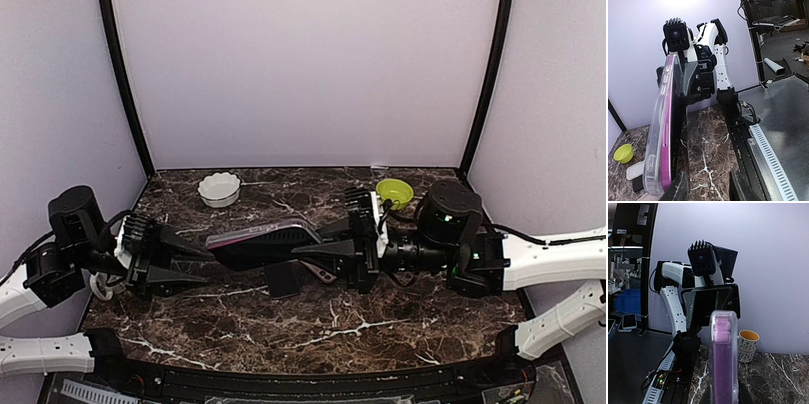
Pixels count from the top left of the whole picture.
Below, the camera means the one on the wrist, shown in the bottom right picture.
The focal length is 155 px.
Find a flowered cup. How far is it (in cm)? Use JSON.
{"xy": [747, 345], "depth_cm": 59.9}
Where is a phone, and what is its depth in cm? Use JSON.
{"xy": [722, 365], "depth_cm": 6.0}
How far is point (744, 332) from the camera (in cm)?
65.6
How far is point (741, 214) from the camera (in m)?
0.551
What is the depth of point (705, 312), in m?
0.264
